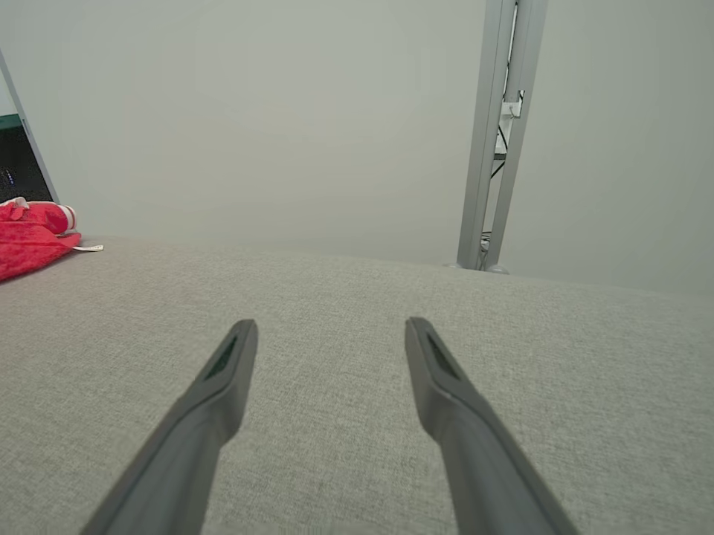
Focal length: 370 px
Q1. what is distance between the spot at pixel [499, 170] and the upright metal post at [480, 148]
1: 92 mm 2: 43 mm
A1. 2

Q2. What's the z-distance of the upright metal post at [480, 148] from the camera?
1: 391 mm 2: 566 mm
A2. 2

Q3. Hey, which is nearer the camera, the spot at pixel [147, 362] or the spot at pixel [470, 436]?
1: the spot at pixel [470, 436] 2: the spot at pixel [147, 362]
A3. 1

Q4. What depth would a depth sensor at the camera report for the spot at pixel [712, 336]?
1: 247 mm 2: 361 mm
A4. 1

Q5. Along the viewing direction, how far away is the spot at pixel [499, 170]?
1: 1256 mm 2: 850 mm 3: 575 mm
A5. 3

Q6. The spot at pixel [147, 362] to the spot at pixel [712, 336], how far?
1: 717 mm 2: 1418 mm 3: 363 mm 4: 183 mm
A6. 3

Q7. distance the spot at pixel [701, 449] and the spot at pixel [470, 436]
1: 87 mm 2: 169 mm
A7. 2

